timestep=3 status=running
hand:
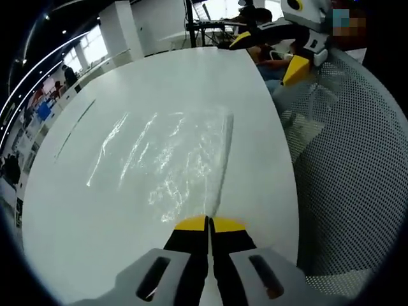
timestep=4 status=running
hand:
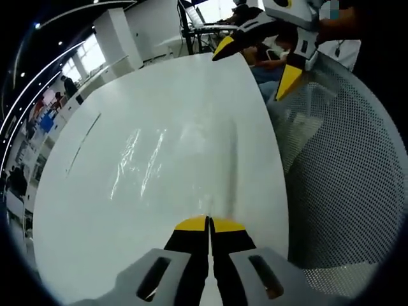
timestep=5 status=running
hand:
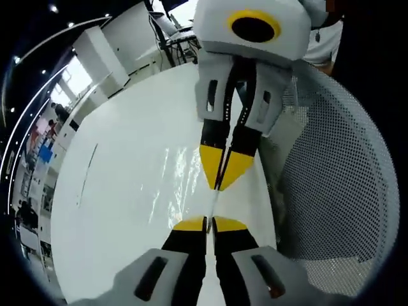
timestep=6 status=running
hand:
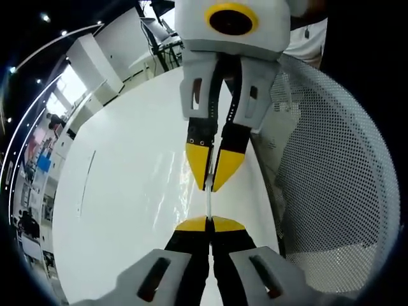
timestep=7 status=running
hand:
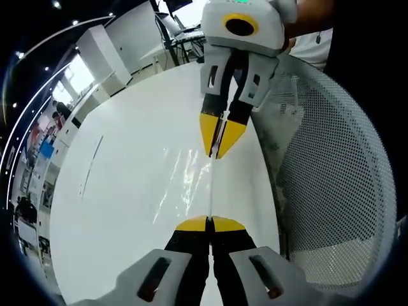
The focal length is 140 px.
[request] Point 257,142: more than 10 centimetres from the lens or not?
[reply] Yes
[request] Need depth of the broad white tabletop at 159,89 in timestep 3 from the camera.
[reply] 29.7 centimetres
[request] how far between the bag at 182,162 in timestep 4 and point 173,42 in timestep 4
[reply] 210.3 centimetres
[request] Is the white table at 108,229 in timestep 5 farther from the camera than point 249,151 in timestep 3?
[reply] Yes
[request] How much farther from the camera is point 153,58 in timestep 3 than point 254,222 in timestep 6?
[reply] 37.4 centimetres
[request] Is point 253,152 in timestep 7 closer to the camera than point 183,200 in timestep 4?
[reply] No
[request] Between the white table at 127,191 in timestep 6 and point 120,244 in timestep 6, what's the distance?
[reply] 13.9 centimetres
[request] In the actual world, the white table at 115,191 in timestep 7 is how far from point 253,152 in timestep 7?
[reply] 35.9 centimetres
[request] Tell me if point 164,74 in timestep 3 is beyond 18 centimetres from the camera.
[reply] Yes
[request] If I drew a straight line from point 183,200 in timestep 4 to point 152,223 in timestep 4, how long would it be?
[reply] 6.2 centimetres
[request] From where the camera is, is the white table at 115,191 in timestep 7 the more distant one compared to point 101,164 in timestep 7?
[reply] No
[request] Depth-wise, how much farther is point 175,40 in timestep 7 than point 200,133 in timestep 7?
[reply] 25.8 centimetres
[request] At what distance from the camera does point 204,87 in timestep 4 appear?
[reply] 34.8 centimetres
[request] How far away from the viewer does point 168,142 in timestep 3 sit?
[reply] 19.5 centimetres
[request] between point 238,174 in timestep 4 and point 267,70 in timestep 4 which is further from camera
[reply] Point 267,70 in timestep 4
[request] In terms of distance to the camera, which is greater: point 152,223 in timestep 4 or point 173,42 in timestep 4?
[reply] Point 173,42 in timestep 4
